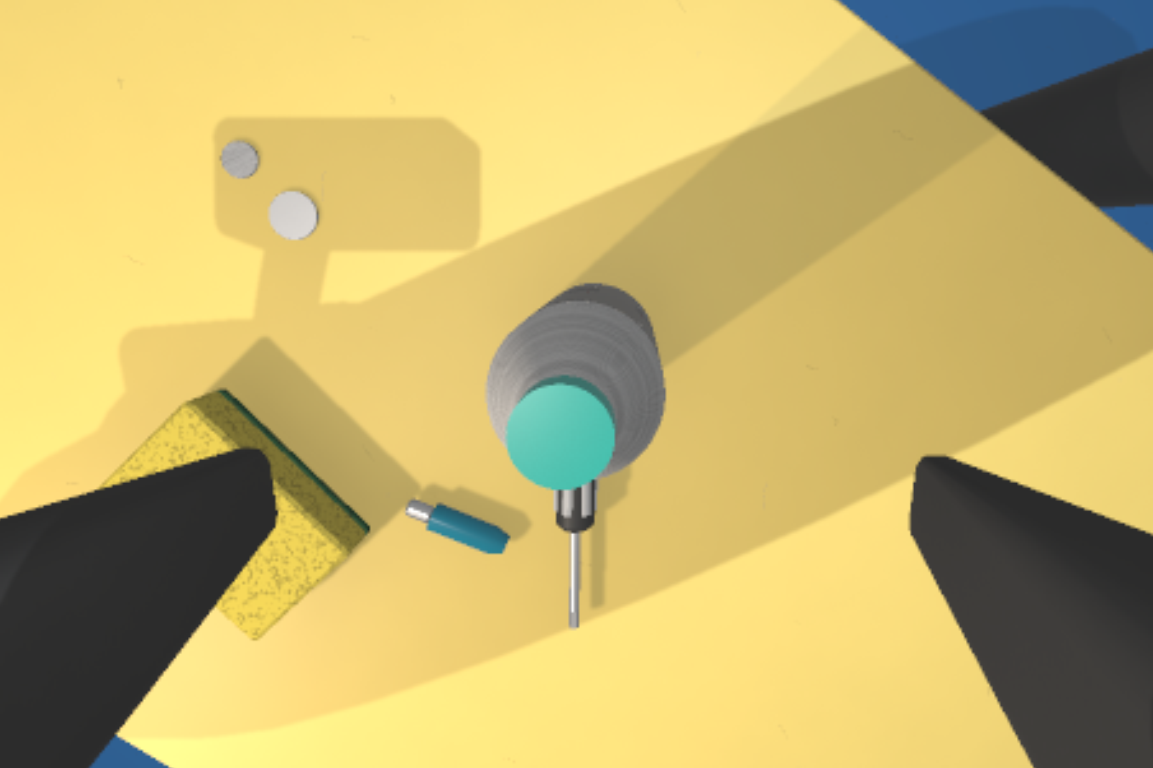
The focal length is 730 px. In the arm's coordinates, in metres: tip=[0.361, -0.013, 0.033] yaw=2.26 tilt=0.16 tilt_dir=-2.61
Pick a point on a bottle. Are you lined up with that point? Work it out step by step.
Bottle: pixel (570, 409)
Going straight down, the gripper lands at: (610, 374)
Gap right in the picture: about -0.010 m
Gap up in the picture: about -0.005 m
Picture right, in the arm's axes = (cos(yaw), sin(yaw)) = (cos(2.26), sin(2.26)) = (-0.636, 0.772)
Picture up, in the arm's axes = (-sin(yaw), cos(yaw)) = (-0.772, -0.636)
Move = gap right * picture right + gap up * picture up = -0.010 * (-0.636, 0.772) + (-0.005) * (-0.772, -0.636) = (0.010, -0.005) m
Goal = tip + move = (0.361, -0.013) + (0.010, -0.005) = (0.371, -0.018) m
Distance to move = sqrt(0.010^2 + (-0.005)^2) = 0.011 m
Lined up (within 0.02 m)? 0.011 < 0.02, so yes
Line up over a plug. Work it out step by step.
Plug: pixel (460, 526)
Going straight down, the gripper lands at: (610, 374)
Gap right in the picture: about -0.082 m
Gap up in the picture: about -0.107 m
Picture right, in the arm's axes = (cos(yaw), sin(yaw)) = (cos(2.26), sin(2.26)) = (-0.636, 0.772)
Picture up, in the arm's axes = (-sin(yaw), cos(yaw)) = (-0.772, -0.636)
Move = gap right * picture right + gap up * picture up = -0.082 * (-0.636, 0.772) + (-0.107) * (-0.772, -0.636) = (0.135, 0.005) m
Goal = tip + move = (0.361, -0.013) + (0.135, 0.005) = (0.496, -0.008) m
Distance to move = sqrt(0.135^2 + 0.005^2) = 0.135 m
Already lined up (within 0.02 m)? 0.135 >= 0.02, so no
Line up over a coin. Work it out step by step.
Coin: pixel (294, 215)
Going straight down, the gripper lands at: (610, 374)
Gap right in the picture: about -0.163 m
Gap up in the picture: about 0.052 m
Picture right, in the arm's axes = (cos(yaw), sin(yaw)) = (cos(2.26), sin(2.26)) = (-0.636, 0.772)
Picture up, in the arm's axes = (-sin(yaw), cos(yaw)) = (-0.772, -0.636)
Move = gap right * picture right + gap up * picture up = -0.163 * (-0.636, 0.772) + 0.052 * (-0.772, -0.636) = (0.064, -0.159) m
Goal = tip + move = (0.361, -0.013) + (0.064, -0.159) = (0.425, -0.172) m
Distance to move = sqrt(0.064^2 + (-0.159)^2) = 0.171 m
Already lined up (within 0.02 m)? 0.171 >= 0.02, so no
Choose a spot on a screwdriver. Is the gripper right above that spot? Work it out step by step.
Screwdriver: pixel (575, 519)
Going straight down, the gripper lands at: (610, 374)
Gap right in the picture: about -0.022 m
Gap up in the picture: about -0.100 m
Picture right, in the arm's axes = (cos(yaw), sin(yaw)) = (cos(2.26), sin(2.26)) = (-0.636, 0.772)
Picture up, in the arm's axes = (-sin(yaw), cos(yaw)) = (-0.772, -0.636)
Move = gap right * picture right + gap up * picture up = -0.022 * (-0.636, 0.772) + (-0.100) * (-0.772, -0.636) = (0.091, 0.047) m
Goal = tip + move = (0.361, -0.013) + (0.091, 0.047) = (0.452, 0.034) m
Distance to move = sqrt(0.091^2 + 0.047^2) = 0.102 m
Lined up (within 0.02 m)? 0.102 >= 0.02, so no
